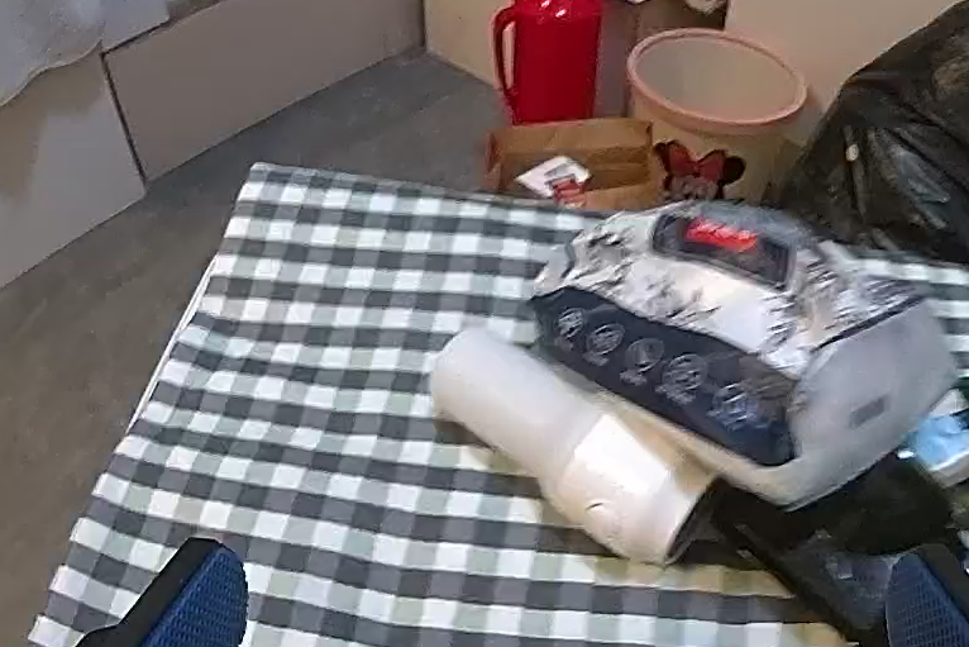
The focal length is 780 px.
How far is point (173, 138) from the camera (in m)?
1.12
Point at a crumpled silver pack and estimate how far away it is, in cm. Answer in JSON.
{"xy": [729, 334], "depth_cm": 20.9}
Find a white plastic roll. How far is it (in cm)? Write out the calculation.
Location: (564, 442)
Endpoints: (537, 485), (596, 394)
Size in the image = √((596 − 537)² + (485 − 394)²) = 108 px
Actual size ≈ 3.3 cm
Depth = focal length × actual size ÷ size in the image = 780 × 3.3 ÷ 108 = 23.8 cm
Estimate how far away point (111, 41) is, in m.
0.94
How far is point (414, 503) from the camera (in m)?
0.25
